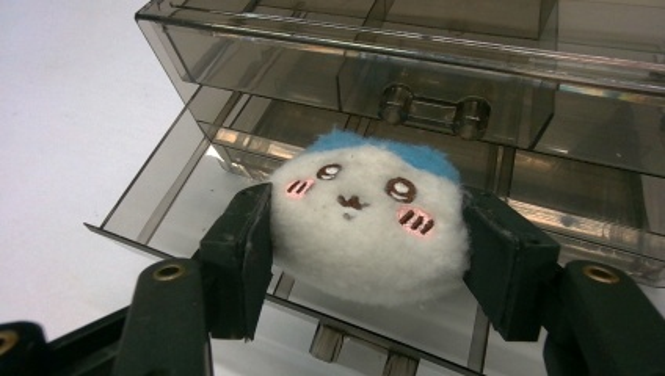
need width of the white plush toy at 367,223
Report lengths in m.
About 0.049 m.

